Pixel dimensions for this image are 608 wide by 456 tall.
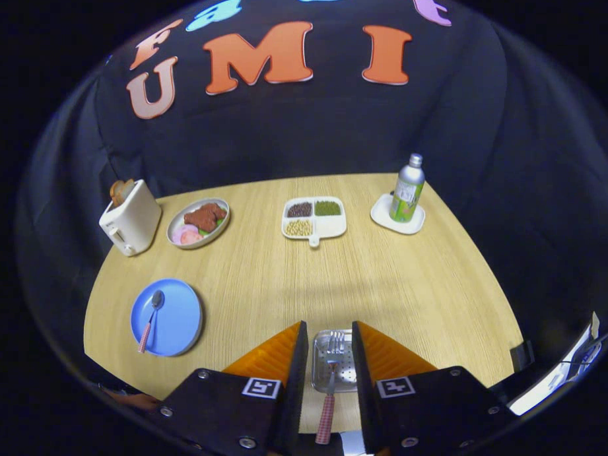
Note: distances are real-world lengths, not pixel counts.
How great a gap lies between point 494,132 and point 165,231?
3.938 feet

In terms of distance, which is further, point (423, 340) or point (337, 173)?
point (337, 173)

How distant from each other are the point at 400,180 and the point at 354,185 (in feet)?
0.71

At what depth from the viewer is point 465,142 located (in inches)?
22.34

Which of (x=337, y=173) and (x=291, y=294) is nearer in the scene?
(x=291, y=294)

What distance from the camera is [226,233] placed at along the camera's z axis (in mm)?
541

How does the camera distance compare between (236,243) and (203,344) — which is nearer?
(203,344)

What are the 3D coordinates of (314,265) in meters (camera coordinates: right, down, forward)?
(0.020, 0.086, 0.426)

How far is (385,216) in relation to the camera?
521 millimetres

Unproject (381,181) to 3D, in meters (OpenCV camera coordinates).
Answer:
(0.249, -0.180, 0.663)

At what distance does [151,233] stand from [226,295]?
0.39m

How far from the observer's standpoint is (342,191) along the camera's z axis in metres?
0.64

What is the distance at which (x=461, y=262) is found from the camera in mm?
379

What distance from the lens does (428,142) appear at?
61.5cm

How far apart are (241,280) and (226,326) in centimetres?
11.4

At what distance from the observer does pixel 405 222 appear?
49.6 cm

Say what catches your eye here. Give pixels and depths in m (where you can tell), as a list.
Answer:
- perforated metal cutlery holder (346, 374)
- metal bottle (408, 190): 0.441 m
- white toaster (131, 220)
- white saucer (389, 220): 0.508 m
- table (364, 275): 0.393 m
- blue plate (176, 319): 0.344 m

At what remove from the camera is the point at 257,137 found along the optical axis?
26.17 inches
